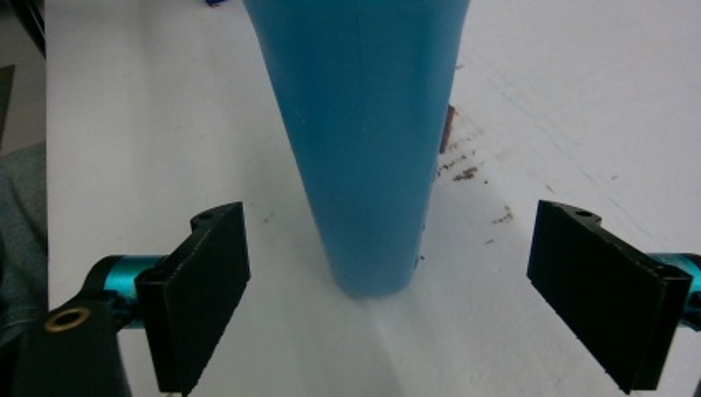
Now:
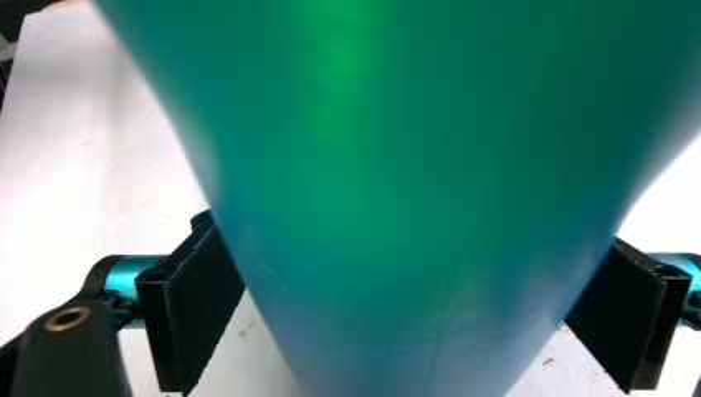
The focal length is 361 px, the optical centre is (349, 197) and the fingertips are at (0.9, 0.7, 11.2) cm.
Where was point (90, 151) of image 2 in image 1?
[130, 81]
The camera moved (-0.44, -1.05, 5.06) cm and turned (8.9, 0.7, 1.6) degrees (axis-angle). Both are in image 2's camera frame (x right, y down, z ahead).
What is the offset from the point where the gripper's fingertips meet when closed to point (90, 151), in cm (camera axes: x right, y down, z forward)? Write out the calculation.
In image 1: (130, 81)
Lens distortion: small
Without the rotation = (130, 81) rotated by (-8.9, -0.7, -1.6) degrees = (129, 146)
Shift in x = 129 - 90 = 39 px
Pixels from centre = 129 - 349 = -220 px
Depth = (focal length × move right - pixels from centre × move ahead) / shift = (361 × (-0.44) - (-220) × 5.06) / 39 = (-158.84 - (-1113.2)) / 39 = 954.36 / 39 = 24.5 cm
Right of the camera ≈ -17.9 cm
Down from the camera ≈ -3.2 cm
Offset = (right, down, depth) - fingertips = (-17.9, -3.2, 24.5) - (0.9, 0.7, 11.2) = (-18.8, -3.9, 13.3) cm
Between the fingers? no
